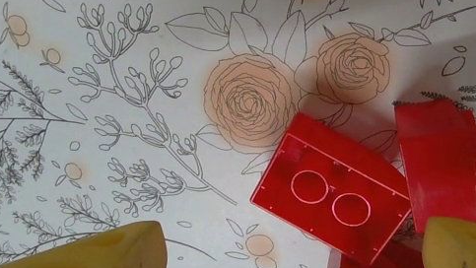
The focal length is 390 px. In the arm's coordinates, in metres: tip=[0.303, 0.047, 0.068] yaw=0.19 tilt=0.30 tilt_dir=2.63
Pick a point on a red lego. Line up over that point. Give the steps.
Red lego: at (327, 184)
Going straight down, the gripper lands at: (318, 168)
Error right in the image ≈ 0.004 m
Error up in the image ≈ -0.006 m
Image right, in the arm's axes = (cos(yaw), sin(yaw)) = (cos(0.19), sin(0.19)) = (0.982, 0.189)
Image up, in the arm's axes = (-sin(yaw), cos(yaw)) = (-0.189, 0.982)
Move = error right * image right + error up * image up = 0.004 * (0.982, 0.189) + (-0.006) * (-0.189, 0.982) = (0.005, -0.005) m
New position = tip + move = (0.303, 0.047) + (0.005, -0.005) = (0.308, 0.042) m
Distance to move = sqrt(0.005^2 + (-0.005)^2) = 0.007 m
Lined up to begin with (within 0.02 m)? 0.007 < 0.02, so yes
